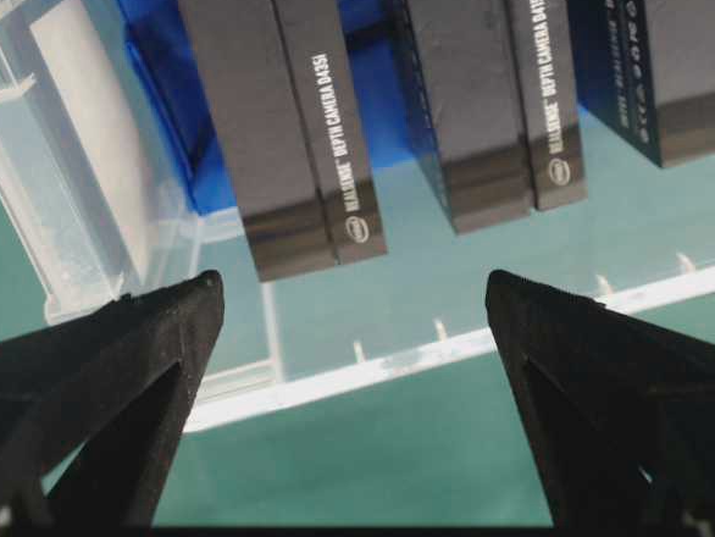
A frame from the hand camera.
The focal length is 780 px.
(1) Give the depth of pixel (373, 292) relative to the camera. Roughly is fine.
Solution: Approximately 32 cm.
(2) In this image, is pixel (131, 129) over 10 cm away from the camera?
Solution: Yes.
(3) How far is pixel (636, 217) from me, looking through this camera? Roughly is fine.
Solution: Approximately 32 cm.
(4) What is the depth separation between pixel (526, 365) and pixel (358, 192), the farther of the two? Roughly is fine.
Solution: Approximately 16 cm.
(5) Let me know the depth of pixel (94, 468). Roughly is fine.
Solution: Approximately 13 cm.
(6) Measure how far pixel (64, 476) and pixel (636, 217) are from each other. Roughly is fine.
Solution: Approximately 26 cm.
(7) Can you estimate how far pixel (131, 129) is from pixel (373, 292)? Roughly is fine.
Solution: Approximately 12 cm.
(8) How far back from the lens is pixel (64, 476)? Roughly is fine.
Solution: Approximately 13 cm.
